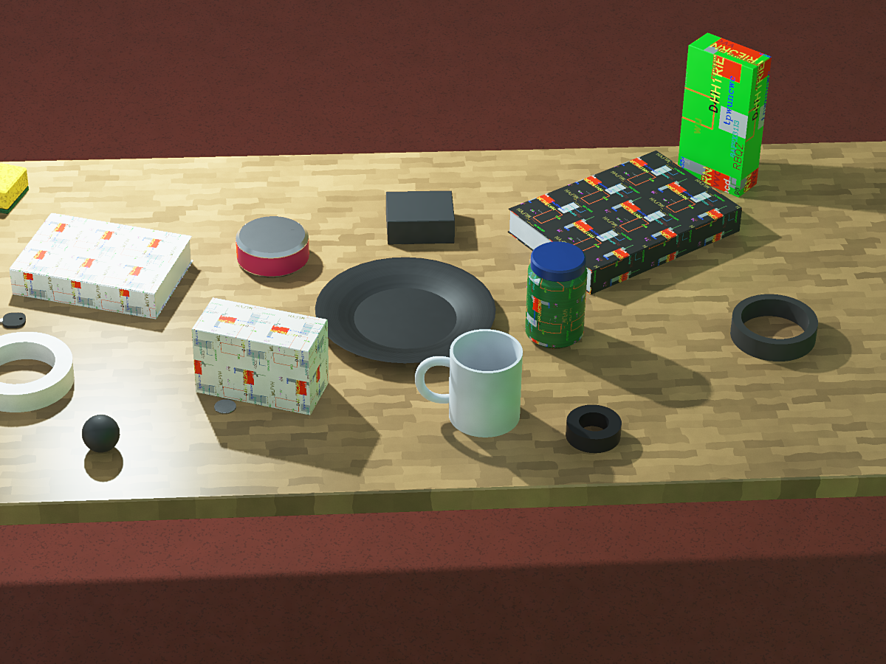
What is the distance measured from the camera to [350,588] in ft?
10.01

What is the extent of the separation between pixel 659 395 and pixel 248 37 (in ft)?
7.06

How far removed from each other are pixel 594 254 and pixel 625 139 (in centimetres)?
153.5

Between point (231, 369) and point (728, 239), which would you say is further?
point (728, 239)

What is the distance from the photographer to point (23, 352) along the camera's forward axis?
2396 mm

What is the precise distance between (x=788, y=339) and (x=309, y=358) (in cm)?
53.7

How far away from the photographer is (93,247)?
2.52 m

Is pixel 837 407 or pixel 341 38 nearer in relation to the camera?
pixel 837 407

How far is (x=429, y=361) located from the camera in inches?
90.13

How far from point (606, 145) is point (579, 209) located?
1432 mm

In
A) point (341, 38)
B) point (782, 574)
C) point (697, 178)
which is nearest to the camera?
point (697, 178)

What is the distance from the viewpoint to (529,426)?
2.32m

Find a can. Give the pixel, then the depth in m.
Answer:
(272,246), 2.523 m

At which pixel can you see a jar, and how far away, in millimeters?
(556, 295), 2380 millimeters

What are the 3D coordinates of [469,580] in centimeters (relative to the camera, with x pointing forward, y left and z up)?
(306.7, -3.7, -35.0)

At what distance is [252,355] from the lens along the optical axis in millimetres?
2304

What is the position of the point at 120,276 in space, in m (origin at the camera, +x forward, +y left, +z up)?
(2.471, 0.365, 0.063)

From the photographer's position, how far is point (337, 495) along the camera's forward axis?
223.0 centimetres

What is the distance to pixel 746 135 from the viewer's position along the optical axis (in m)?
2.63
